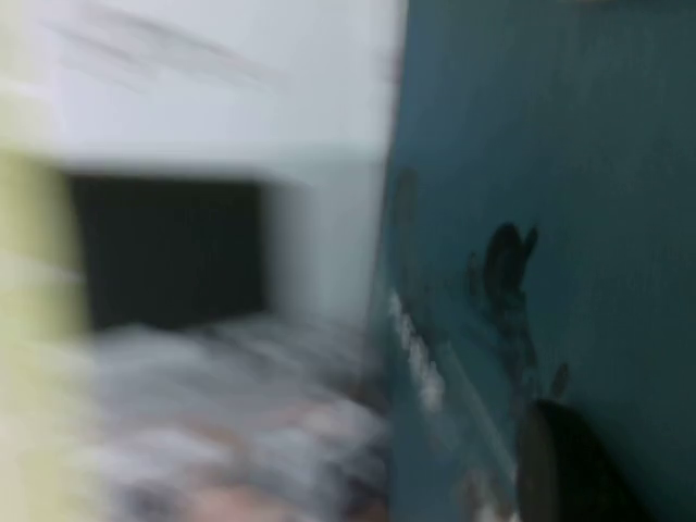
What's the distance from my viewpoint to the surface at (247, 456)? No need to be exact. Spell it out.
Twenty-three centimetres
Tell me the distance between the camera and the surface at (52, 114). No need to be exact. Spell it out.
Sixteen centimetres
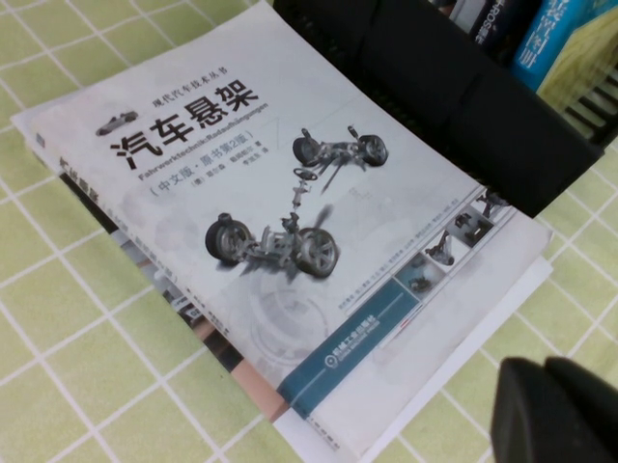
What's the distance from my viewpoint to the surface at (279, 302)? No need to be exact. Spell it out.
Thirty-one centimetres
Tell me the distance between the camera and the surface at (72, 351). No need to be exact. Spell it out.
Thirty-one centimetres
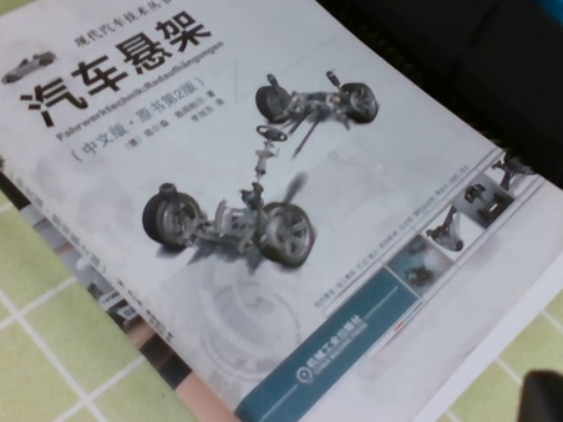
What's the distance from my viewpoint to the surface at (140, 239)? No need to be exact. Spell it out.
Thirty-two centimetres
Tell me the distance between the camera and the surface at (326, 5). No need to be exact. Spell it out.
Forty-three centimetres
